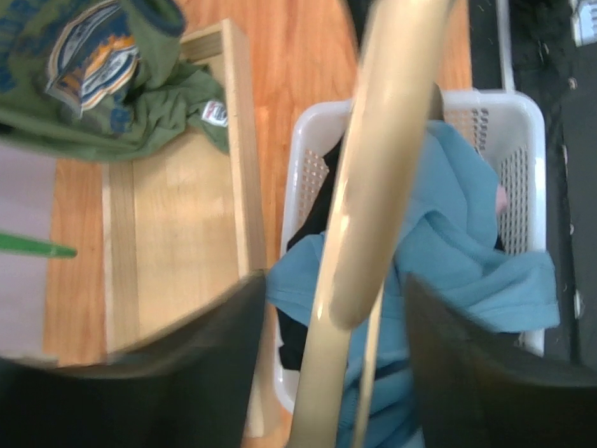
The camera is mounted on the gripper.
> Is it true that the part of the white basket seen at 496,117 is anywhere but the right half of the image?
Options: no | yes
no
> Which side of the photo is the white basket seen at 496,117 not on, left or right?
Options: left | right
left
